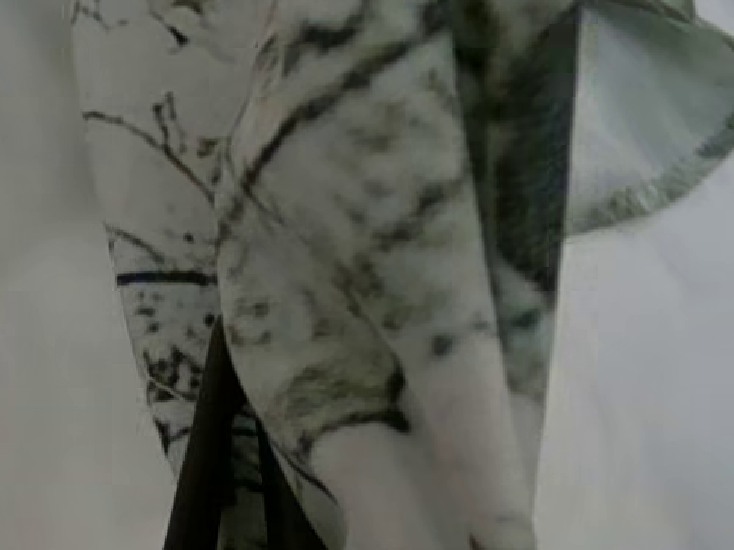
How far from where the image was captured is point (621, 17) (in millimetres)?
367

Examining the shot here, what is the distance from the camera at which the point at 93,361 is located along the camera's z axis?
0.22m

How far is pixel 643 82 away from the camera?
0.37 metres

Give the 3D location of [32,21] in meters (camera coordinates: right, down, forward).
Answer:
(-0.082, -0.062, 0.236)

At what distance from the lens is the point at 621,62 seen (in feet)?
1.20

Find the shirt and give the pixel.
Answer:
(437, 535)

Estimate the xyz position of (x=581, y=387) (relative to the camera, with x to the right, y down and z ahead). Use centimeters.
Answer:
(6.3, 3.5, 31.0)

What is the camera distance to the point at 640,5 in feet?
1.20

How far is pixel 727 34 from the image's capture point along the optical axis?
1.237 ft

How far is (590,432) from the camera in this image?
30.5 centimetres

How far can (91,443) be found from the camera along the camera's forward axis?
0.684 feet
